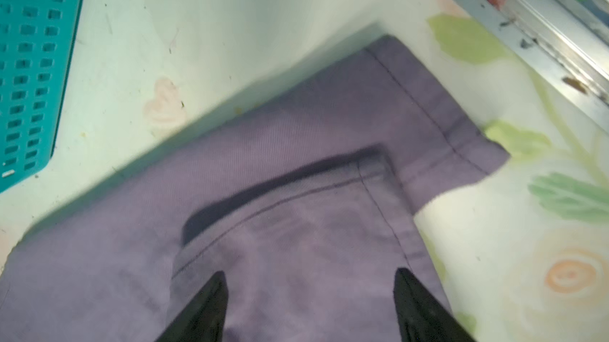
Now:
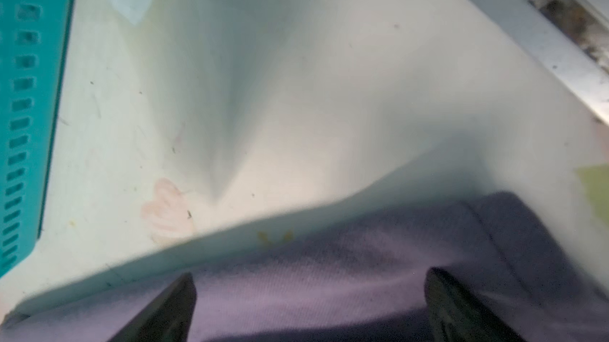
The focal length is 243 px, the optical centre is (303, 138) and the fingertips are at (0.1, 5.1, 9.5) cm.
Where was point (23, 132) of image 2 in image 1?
[49, 58]
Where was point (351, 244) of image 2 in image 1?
[299, 102]
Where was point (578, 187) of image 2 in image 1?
[429, 31]
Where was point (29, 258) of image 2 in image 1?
[41, 178]
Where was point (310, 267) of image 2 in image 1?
[271, 129]
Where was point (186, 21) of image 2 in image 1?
out of view
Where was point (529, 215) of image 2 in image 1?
[407, 52]
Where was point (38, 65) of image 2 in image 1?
[64, 2]
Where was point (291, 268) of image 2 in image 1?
[258, 132]
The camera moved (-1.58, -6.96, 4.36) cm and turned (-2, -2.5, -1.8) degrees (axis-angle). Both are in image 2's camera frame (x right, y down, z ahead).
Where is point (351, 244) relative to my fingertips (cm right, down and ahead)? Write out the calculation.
Match in image 1: (299, 102)
Lens distortion: small
Without the rotation = (299, 102) rotated by (2, 2.5, 1.8) degrees = (311, 93)
Shift in y = 93 - 244 = -151 px
Pixels from centre = 93 - 138 = -45 px
Depth = (focal length * move down - pixels from centre * move ahead) / shift = (243 * (-6.96) - (-45) * 4.36) / (-151) = (-1691.28 - (-196.2)) / (-151) = -1495.08 / (-151) = 9.9 cm
Right of the camera: about 2.0 cm
Down from the camera: about 4.0 cm
From the fingertips = (right, down, depth) - fingertips = (2.0, 4.0, 9.9) - (0.1, 5.1, 9.5) = (1.9, -1.1, 0.4) cm
Between the fingers? maybe
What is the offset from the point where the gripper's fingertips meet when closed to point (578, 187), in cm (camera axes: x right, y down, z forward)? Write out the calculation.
Match in image 1: (429, 31)
Lens distortion: small, but non-square pixels can throw off triangulation
Estimated depth: about 7.8 cm
Right of the camera = (x - centre x) * depth / focal length = (578 - 303) * 7.8 / 243 = 8.8 cm
Down from the camera = (y - centre y) * depth / focal length = (187 - 138) * 7.8 / 243 = 1.6 cm
From the fingertips = (right, down, depth) - fingertips = (8.8, 1.6, 7.8) - (0.1, 5.1, 9.5) = (8.7, -3.5, -1.7) cm
Between the fingers? no
